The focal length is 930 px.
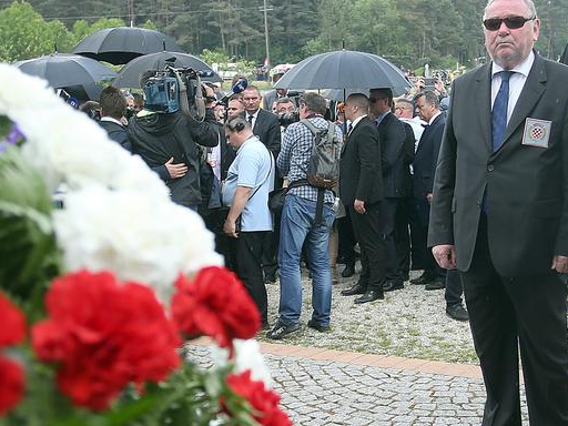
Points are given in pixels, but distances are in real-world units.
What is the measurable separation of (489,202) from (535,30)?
0.89 metres

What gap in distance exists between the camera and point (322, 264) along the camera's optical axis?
28.3 feet

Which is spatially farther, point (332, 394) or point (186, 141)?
point (186, 141)

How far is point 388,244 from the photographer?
1009 cm

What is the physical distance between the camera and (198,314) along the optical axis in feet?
4.47

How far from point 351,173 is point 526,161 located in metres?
5.07

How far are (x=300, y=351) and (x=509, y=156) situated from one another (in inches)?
137

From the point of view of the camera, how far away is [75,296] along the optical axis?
1.13 m

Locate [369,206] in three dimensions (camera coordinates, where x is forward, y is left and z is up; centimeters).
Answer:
(984, -91, 6)

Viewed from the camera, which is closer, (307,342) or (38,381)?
(38,381)

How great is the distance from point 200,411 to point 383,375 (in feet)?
17.8

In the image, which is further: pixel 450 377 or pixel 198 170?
pixel 198 170

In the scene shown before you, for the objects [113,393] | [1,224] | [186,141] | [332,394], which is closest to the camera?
[113,393]

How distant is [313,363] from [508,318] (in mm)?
2643

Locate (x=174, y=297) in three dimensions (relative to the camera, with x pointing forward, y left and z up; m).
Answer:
(1.39, 0.16, -0.13)

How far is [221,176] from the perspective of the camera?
30.1 feet

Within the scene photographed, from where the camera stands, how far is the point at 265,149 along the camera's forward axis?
8.35 meters

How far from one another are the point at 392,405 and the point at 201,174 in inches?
136

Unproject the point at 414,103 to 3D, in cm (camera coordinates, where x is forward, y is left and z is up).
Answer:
(1443, -199, 165)

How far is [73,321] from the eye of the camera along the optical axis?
1101mm

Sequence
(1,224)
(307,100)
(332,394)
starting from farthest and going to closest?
(307,100) → (332,394) → (1,224)

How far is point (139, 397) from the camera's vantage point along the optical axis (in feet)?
4.30

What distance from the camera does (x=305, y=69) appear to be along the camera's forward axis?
1160cm
